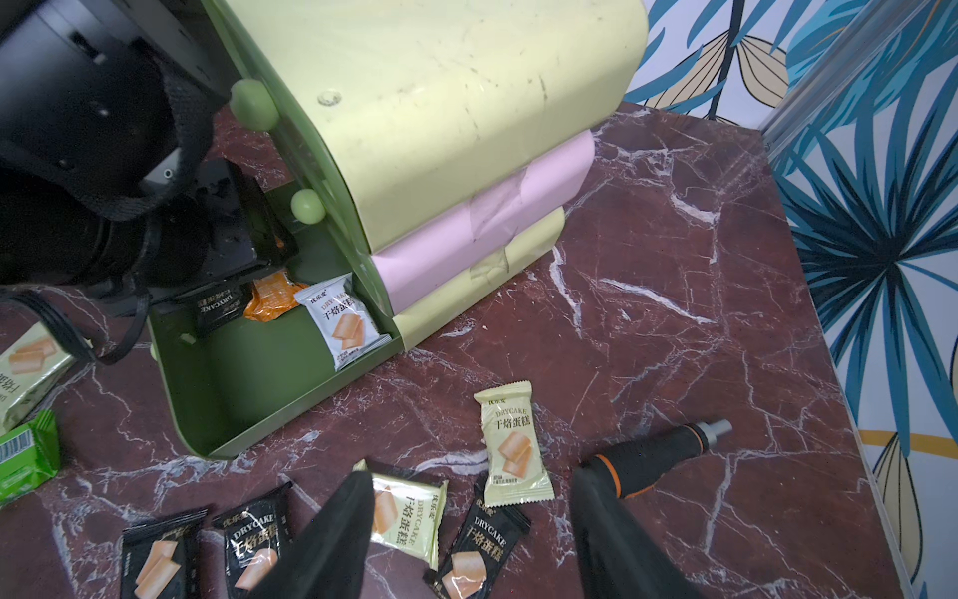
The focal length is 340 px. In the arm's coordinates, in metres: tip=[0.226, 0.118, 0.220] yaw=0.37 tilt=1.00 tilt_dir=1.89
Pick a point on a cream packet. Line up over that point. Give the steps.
Cream packet: at (517, 483)
Going straight down, the gripper lands at: (450, 502)
Offset right in the image ≈ 0.052 m
Offset up in the image ≈ 0.013 m
Image right, in the arm's axes = (cos(yaw), sin(yaw)) = (cos(0.37), sin(0.37)) = (0.932, 0.362)
Image up, in the arm's axes = (-sin(yaw), cos(yaw)) = (-0.362, 0.932)
Move = offset right × image right + offset up × image up = 0.052 × (0.932, 0.362) + 0.013 × (-0.362, 0.932) = (0.044, 0.031) m
New position = tip + move = (0.226, 0.118) + (0.044, 0.031) = (0.270, 0.149) m
Length of the move = √(0.044² + 0.031²) = 0.054 m
Lined up before the move (within 0.02 m)? 0.054 ≥ 0.02, so no
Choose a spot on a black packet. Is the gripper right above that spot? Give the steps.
Black packet: at (161, 541)
Going straight down, the gripper lands at: (450, 502)
Offset right in the image ≈ -0.205 m
Offset up in the image ≈ -0.026 m
Image right, in the arm's axes = (cos(yaw), sin(yaw)) = (cos(0.37), sin(0.37)) = (0.932, 0.362)
Image up, in the arm's axes = (-sin(yaw), cos(yaw)) = (-0.362, 0.932)
Move = offset right × image right + offset up × image up = -0.205 × (0.932, 0.362) + (-0.026) × (-0.362, 0.932) = (-0.182, -0.098) m
New position = tip + move = (0.226, 0.118) + (-0.182, -0.098) = (0.044, 0.020) m
Length of the move = √((-0.182)² + (-0.098)²) = 0.207 m
Lined up (within 0.02 m)? 0.207 ≥ 0.02, so no
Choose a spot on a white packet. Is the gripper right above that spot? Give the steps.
White packet: at (337, 310)
Going straight down, the gripper lands at: (450, 502)
Offset right in the image ≈ -0.112 m
Offset up in the image ≈ 0.141 m
Image right, in the arm's axes = (cos(yaw), sin(yaw)) = (cos(0.37), sin(0.37)) = (0.932, 0.362)
Image up, in the arm's axes = (-sin(yaw), cos(yaw)) = (-0.362, 0.932)
Move = offset right × image right + offset up × image up = -0.112 × (0.932, 0.362) + 0.141 × (-0.362, 0.932) = (-0.155, 0.091) m
New position = tip + move = (0.226, 0.118) + (-0.155, 0.091) = (0.071, 0.209) m
Length of the move = √((-0.155)² + 0.091²) = 0.180 m
Lined up (within 0.02 m)? 0.180 ≥ 0.02, so no
